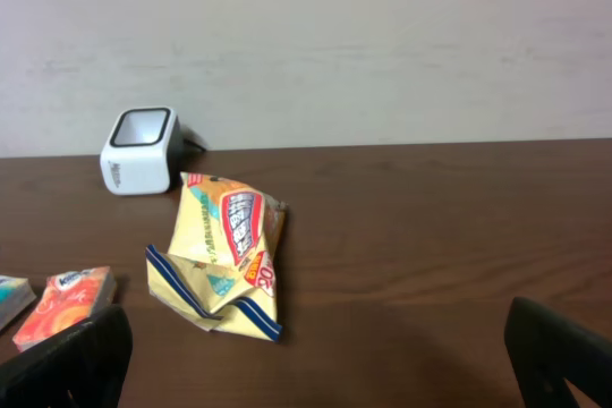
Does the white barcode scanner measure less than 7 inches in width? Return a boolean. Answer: true
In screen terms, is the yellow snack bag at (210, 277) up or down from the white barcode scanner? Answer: down
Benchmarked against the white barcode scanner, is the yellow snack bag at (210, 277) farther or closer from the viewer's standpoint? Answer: closer
